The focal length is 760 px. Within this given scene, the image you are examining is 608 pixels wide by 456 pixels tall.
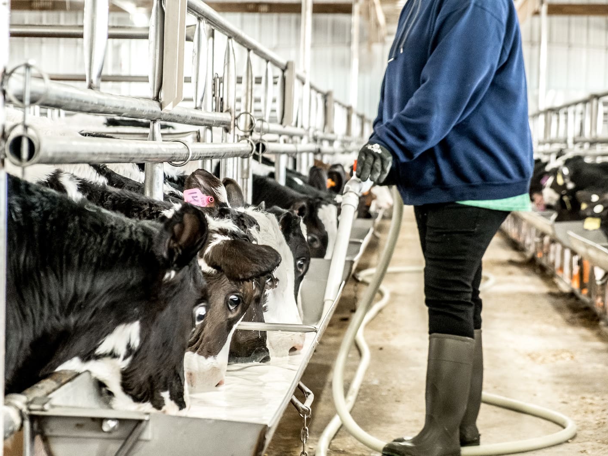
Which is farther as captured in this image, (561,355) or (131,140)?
(561,355)

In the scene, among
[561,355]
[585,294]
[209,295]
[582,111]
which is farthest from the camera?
[582,111]

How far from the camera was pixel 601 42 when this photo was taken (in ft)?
63.6

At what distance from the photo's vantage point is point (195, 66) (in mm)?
2718

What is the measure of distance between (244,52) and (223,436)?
15.7 metres

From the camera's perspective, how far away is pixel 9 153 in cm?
116

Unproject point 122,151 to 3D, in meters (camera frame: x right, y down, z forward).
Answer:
(-0.36, -0.15, 1.49)

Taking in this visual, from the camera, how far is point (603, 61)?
19320mm

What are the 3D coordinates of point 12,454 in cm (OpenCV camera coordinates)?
(-52, 41, 135)

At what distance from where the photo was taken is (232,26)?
2909 mm

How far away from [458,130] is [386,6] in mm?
14443

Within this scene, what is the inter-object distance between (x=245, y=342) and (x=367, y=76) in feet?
59.5

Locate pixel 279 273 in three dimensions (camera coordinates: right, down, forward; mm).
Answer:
(-83, 153, 2521)

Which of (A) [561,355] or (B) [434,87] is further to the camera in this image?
(A) [561,355]

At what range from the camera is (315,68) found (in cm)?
1957

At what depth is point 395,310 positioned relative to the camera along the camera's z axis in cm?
588

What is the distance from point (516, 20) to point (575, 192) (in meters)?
5.85

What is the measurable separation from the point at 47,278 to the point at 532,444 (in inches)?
84.3

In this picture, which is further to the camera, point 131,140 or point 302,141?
point 302,141

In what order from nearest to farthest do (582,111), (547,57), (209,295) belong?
(209,295) < (582,111) < (547,57)

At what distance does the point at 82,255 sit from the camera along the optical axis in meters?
1.50

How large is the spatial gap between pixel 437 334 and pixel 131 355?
50.1 inches

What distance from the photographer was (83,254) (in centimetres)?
150
